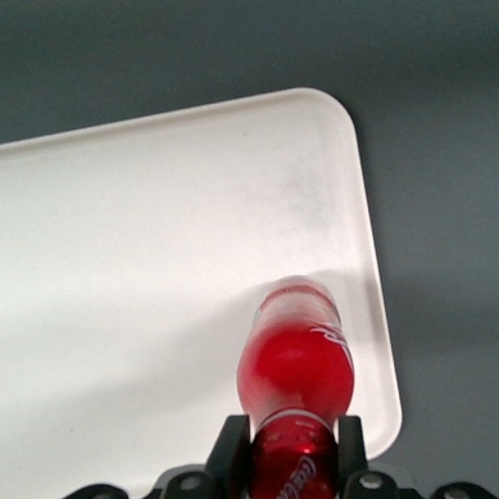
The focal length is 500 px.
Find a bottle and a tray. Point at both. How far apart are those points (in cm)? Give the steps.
Bottle: at (295, 372), depth: about 18.3 cm
Tray: at (87, 270), depth: about 34.5 cm
Difference across the image: about 15.8 cm
Depth difference = 34.5 - 18.3 = 16.2 cm
Straight-line distance = sqrt(difference across the image^2 + depth difference^2) = sqrt(15.8^2 + 16.2^2) = 22.6 cm
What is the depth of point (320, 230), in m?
0.35
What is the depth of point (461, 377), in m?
0.37
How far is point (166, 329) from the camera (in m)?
0.35
